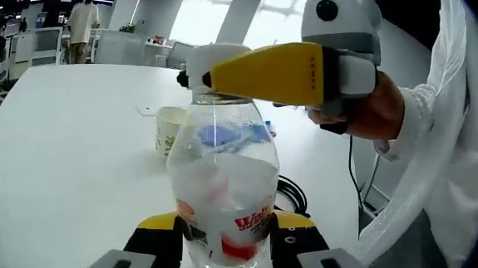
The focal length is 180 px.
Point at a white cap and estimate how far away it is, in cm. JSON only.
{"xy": [203, 58], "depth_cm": 6.7}
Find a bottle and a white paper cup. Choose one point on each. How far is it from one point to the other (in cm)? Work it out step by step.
Bottle: at (222, 158), depth ≈ 7.4 cm
White paper cup: at (168, 123), depth ≈ 25.5 cm
Offset across the image ≈ 9.1 cm
Depth offset = 25.5 - 7.4 = 18.1 cm
Straight-line distance = √(offset across the image² + depth offset²) = √(9.1² + 18.1²) = 20.3 cm
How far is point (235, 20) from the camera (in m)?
2.74
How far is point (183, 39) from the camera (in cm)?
365.3
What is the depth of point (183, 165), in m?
0.08
